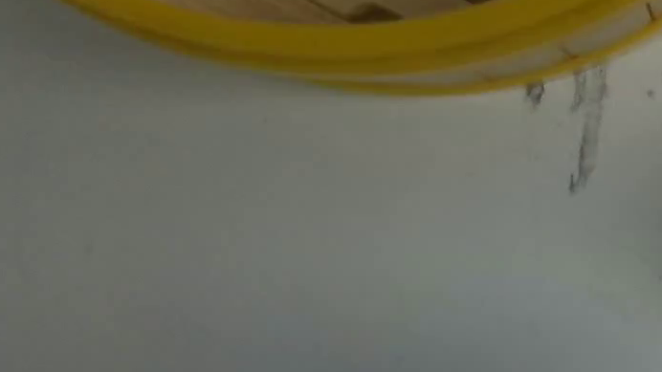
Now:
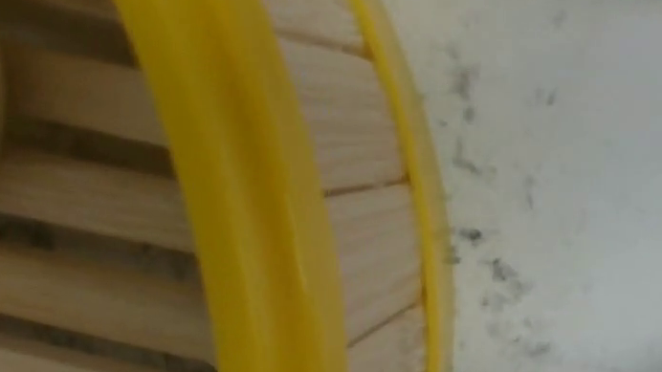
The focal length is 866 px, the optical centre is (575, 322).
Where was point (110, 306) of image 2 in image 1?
out of view
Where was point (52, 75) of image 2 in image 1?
out of view
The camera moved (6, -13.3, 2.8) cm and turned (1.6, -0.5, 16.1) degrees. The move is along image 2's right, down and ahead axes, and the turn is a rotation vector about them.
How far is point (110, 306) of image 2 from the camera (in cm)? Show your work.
Same point in image 1: out of view, so can't triangulate
Depth ≈ 13.0 cm
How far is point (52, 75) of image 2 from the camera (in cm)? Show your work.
Same point in image 1: out of view, so can't triangulate
Depth ≈ 12.3 cm
